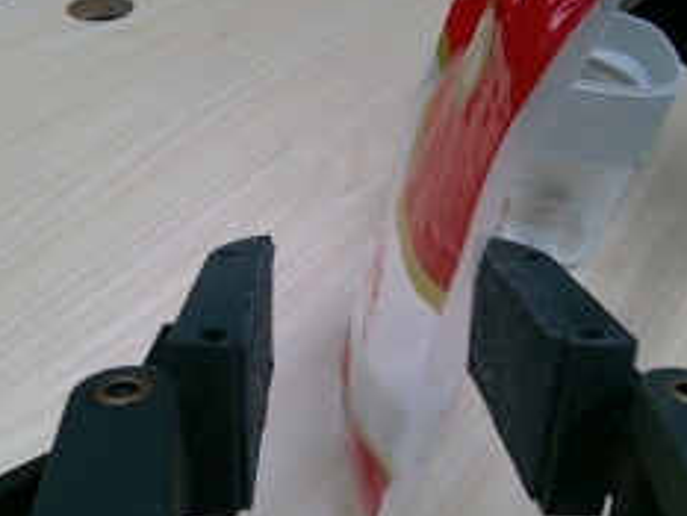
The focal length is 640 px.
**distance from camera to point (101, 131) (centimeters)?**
About 38.2 cm

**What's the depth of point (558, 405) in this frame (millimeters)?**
About 81 mm

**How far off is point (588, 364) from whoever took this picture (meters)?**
About 0.079 m

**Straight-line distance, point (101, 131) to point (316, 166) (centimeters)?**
About 13.1 cm

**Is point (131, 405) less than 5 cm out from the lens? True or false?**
False

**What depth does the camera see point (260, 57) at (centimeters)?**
About 46.1 cm

